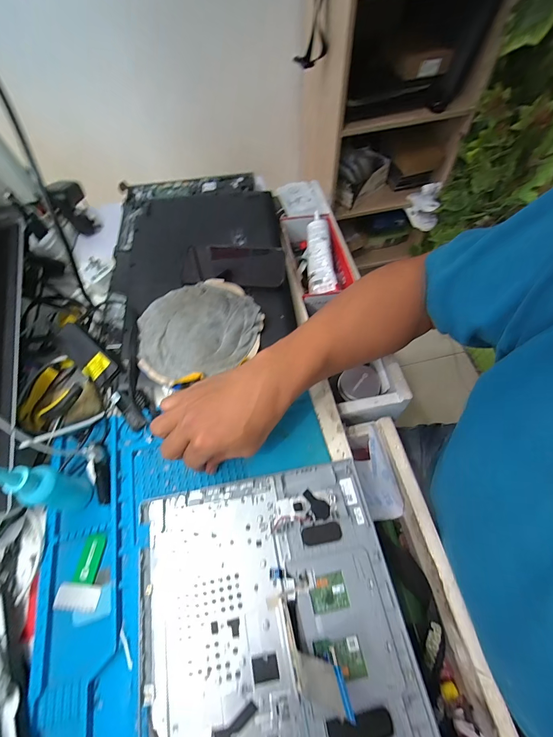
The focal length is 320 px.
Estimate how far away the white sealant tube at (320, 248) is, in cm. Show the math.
Opposite edges: (317, 212), (323, 294)
Real span across the view ≈ 13.7 cm
Span in the image = √((323 - 317)² + (294 - 212)²) = 82 px
Depth = focal length × real span / span in the image = 320 × 13.7 / 82 = 53.5 cm
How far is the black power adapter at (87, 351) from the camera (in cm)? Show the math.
Opposite edges: (59, 328), (114, 379)
Real span across the view ≈ 9.7 cm
Span in the image = √((114 - 59)² + (379 - 328)²) = 75 px
Depth = focal length × real span / span in the image = 320 × 9.7 / 75 = 41.4 cm
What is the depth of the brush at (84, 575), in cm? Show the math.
Opposite edges: (95, 533), (75, 612)
Real span across the view ≈ 8.4 cm
Span in the image = √((95 - 75)² + (612 - 533)²) = 81 px
Depth = focal length × real span / span in the image = 320 × 8.4 / 81 = 33.2 cm
